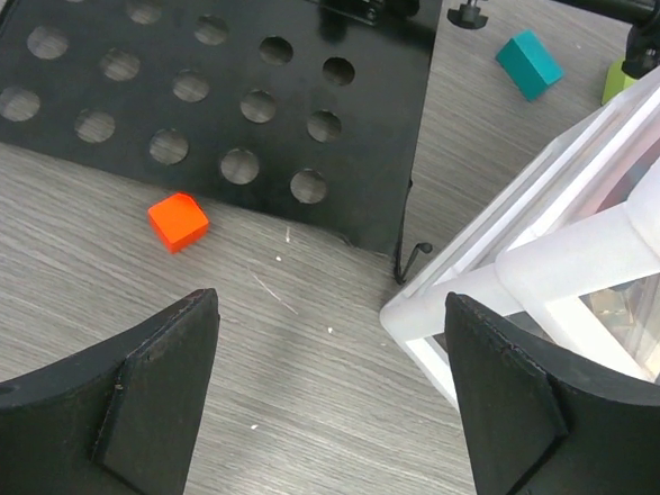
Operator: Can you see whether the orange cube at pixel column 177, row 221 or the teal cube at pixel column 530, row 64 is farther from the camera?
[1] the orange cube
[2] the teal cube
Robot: [2] the teal cube
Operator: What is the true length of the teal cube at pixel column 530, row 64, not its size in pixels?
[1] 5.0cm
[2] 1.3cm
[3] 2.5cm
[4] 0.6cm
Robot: [1] 5.0cm
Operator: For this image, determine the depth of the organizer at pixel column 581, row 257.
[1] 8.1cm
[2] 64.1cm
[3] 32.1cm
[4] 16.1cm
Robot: [4] 16.1cm
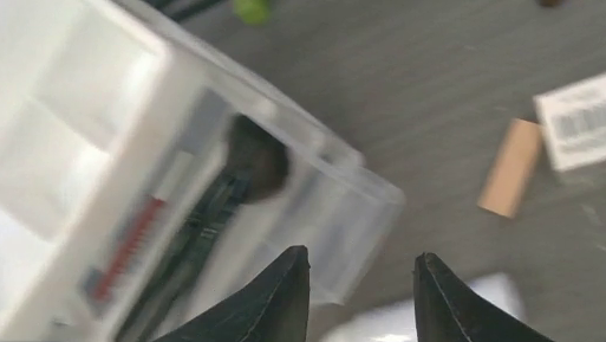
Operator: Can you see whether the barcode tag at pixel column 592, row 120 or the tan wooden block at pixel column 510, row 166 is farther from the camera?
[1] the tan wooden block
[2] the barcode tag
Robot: [1] the tan wooden block
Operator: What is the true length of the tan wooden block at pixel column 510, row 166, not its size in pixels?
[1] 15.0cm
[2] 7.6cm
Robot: [2] 7.6cm
